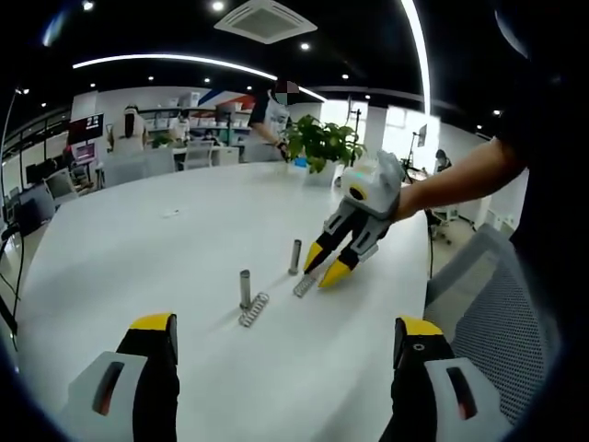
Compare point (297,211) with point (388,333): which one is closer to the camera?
Point (388,333) is nearer the lens.
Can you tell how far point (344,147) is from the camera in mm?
Close to 829 mm.
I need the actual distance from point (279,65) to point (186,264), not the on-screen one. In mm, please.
Approximately 5104 mm.
